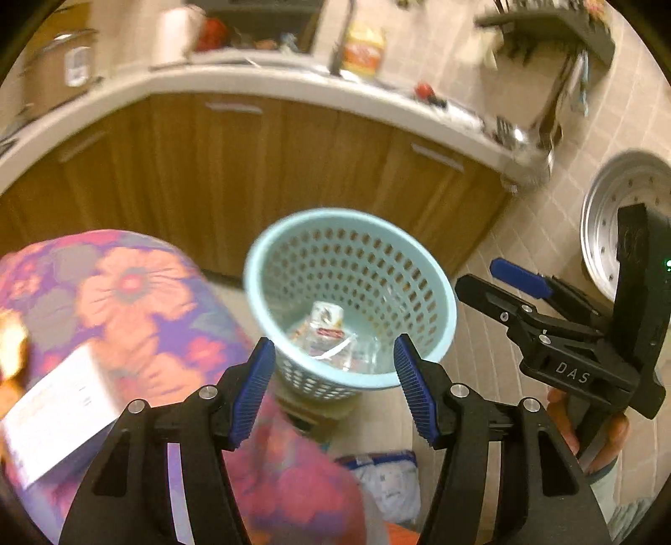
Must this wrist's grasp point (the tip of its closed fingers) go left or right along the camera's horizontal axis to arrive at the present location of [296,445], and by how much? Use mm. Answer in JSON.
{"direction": "left", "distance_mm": 25}

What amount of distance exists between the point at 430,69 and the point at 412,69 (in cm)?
7.8

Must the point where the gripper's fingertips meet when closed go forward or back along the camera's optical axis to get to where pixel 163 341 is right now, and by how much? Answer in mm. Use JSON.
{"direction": "forward", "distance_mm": 20}

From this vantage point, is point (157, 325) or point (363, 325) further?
point (363, 325)

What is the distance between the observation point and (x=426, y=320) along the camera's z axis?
1.180ft

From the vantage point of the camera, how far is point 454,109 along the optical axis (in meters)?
0.458

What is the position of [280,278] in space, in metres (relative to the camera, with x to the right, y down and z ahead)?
(-0.084, 0.001, 0.390)

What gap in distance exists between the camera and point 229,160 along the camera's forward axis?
59.0 centimetres

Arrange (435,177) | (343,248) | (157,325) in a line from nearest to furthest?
1. (157,325)
2. (343,248)
3. (435,177)

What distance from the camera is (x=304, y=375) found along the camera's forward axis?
0.309 metres

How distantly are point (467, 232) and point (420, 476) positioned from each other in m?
0.816

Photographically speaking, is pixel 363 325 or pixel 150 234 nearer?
pixel 363 325

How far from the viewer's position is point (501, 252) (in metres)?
0.617

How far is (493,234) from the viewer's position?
25.86 inches

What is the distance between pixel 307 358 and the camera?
0.750 ft

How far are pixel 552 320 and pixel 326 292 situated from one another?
421 mm

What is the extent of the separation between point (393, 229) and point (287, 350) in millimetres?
258

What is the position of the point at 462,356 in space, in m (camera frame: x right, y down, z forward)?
(0.384, 0.238, 0.690)

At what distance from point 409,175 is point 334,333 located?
0.429 metres

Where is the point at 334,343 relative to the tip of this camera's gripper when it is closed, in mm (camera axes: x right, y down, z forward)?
(-2, 71, 273)

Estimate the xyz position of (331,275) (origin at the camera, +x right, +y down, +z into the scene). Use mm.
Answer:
(-8, -4, 472)

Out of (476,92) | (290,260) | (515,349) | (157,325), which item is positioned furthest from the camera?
(476,92)

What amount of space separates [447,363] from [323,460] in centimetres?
73.2

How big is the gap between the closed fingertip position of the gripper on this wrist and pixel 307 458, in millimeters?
85

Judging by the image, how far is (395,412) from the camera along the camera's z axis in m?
0.852

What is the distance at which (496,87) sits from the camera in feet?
2.041

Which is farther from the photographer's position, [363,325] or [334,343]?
[363,325]
